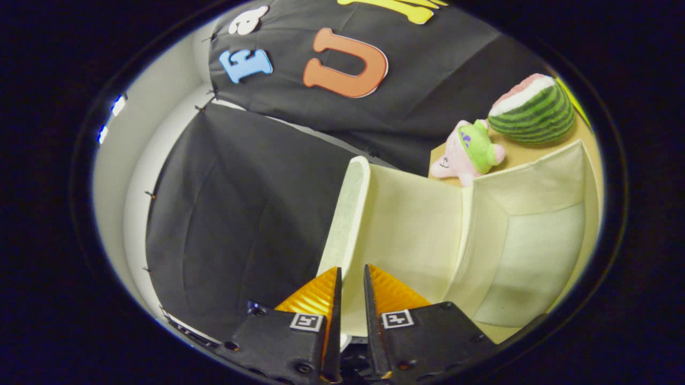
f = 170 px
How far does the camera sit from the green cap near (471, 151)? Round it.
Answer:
0.29 m.
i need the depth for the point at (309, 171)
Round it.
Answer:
0.78 m.
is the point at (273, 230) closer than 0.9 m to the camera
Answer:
Yes.
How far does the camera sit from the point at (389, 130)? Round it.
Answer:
0.68 m.
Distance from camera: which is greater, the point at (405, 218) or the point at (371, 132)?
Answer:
The point at (371, 132).
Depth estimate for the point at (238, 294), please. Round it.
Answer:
0.52 m.
